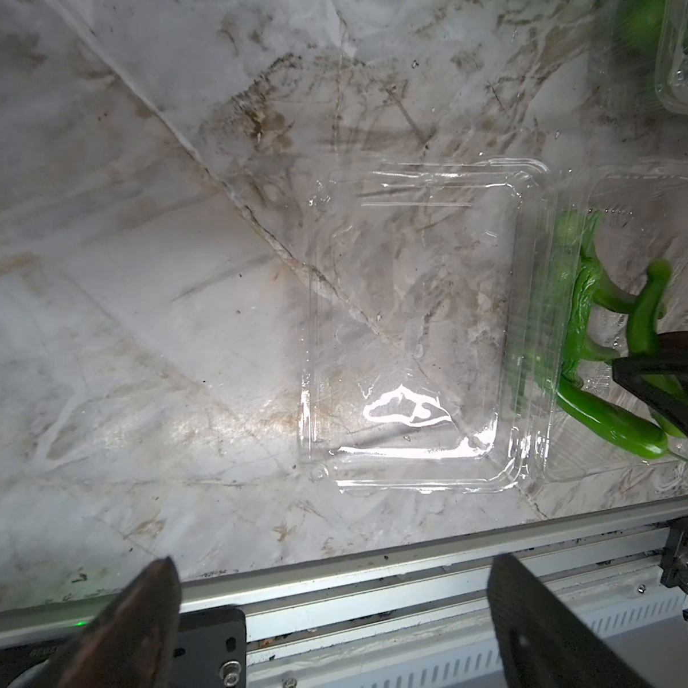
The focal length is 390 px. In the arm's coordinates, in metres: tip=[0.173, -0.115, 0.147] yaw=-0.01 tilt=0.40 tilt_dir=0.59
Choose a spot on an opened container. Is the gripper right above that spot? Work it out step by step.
Opened container: pixel (412, 333)
Where the gripper would land: (257, 391)
Offset right in the picture: about 0.097 m
Offset up in the picture: about 0.026 m
Picture right, in the arm's axes = (cos(yaw), sin(yaw)) = (cos(-0.01), sin(-0.01)) = (1.000, -0.010)
Picture up, in the arm's axes = (-sin(yaw), cos(yaw)) = (0.010, 1.000)
Move = offset right * picture right + offset up * picture up = 0.097 * (1.000, -0.010) + 0.026 * (0.010, 1.000) = (0.097, 0.025) m
Target = tip + move = (0.173, -0.115) + (0.097, 0.025) = (0.270, -0.090) m
Length of the move = sqrt(0.097^2 + 0.025^2) = 0.100 m
Lined up (within 0.02 m)? 0.100 >= 0.02, so no
